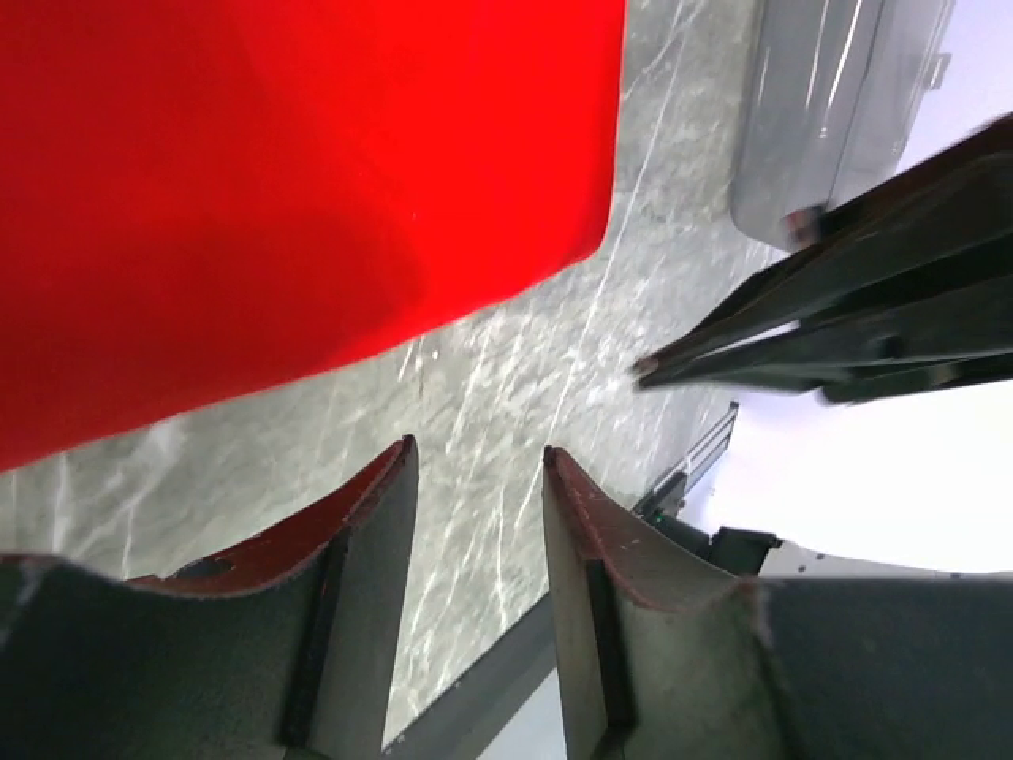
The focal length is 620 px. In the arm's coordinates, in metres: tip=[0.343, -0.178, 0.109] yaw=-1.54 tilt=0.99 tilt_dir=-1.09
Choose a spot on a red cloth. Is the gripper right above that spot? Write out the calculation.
Red cloth: pixel (258, 190)
Going straight down, the gripper lands at: (289, 370)
Error right in the picture ≈ 0.001 m
Error up in the picture ≈ 0.053 m
Picture right, in the arm's axes = (cos(yaw), sin(yaw)) = (cos(-1.54), sin(-1.54)) = (0.031, -1.000)
Picture up, in the arm's axes = (-sin(yaw), cos(yaw)) = (1.000, 0.031)
Move = error right * picture right + error up * picture up = 0.001 * (0.031, -1.000) + 0.053 * (1.000, 0.031) = (0.053, 0.001) m
New position = tip + move = (0.343, -0.178) + (0.053, 0.001) = (0.396, -0.177) m
Length of the move = sqrt(0.053^2 + 0.001^2) = 0.053 m
Lined up (within 0.02 m)? 0.053 >= 0.02, so no
